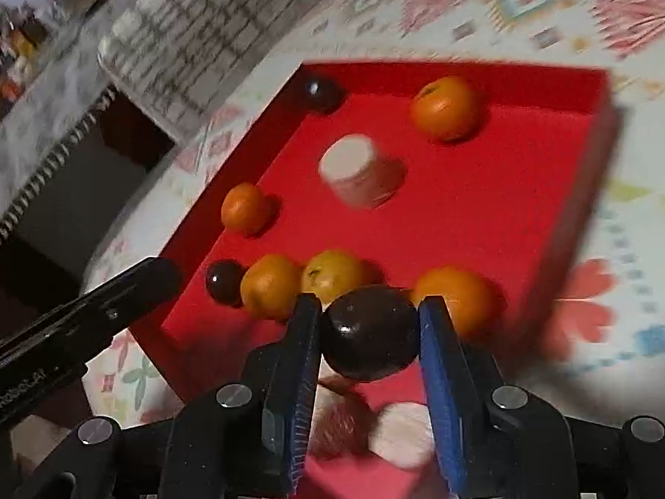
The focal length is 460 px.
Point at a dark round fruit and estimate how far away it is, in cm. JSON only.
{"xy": [369, 331], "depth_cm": 11.0}
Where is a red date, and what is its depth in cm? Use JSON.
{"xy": [340, 425], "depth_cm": 17.5}
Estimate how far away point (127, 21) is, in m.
0.569
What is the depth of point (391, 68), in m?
0.289
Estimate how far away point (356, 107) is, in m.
0.328
